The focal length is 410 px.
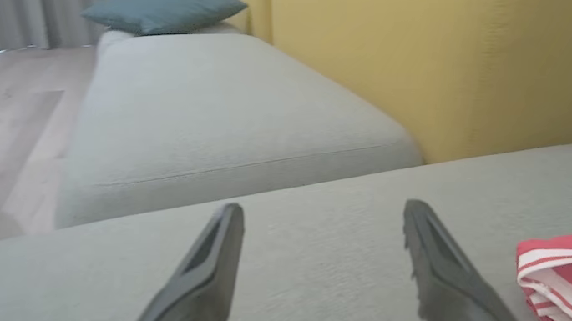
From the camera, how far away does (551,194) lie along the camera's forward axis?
1.299 ft

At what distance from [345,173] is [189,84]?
1.315ft

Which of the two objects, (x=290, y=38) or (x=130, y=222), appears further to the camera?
(x=290, y=38)

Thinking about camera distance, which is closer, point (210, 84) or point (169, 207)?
point (169, 207)

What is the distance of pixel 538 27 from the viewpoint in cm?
57.5

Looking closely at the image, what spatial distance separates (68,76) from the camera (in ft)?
8.10

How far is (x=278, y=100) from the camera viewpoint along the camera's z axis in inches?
29.58

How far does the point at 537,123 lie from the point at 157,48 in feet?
3.38

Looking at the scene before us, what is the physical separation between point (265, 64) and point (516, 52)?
0.62m

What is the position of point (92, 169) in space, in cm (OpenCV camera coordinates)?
(-26.0, 1.3, 57.0)

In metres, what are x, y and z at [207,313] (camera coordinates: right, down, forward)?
(-0.015, 0.029, 0.077)

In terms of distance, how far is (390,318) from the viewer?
25.2 cm

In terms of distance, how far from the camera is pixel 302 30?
4.154 feet

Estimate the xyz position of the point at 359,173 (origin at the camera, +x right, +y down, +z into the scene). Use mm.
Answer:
(117, 20, 638)

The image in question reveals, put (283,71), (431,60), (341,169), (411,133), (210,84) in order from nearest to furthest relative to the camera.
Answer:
(341,169)
(431,60)
(411,133)
(210,84)
(283,71)

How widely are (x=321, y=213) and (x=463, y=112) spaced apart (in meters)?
0.39

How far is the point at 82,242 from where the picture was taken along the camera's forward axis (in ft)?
1.17

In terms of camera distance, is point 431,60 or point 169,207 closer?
point 169,207

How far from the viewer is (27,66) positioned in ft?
8.89

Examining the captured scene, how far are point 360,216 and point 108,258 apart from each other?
214 mm

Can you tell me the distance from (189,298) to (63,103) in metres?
2.18

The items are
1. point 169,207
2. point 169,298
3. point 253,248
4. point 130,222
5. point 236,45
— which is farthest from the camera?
point 236,45

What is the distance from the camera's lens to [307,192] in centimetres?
42.5
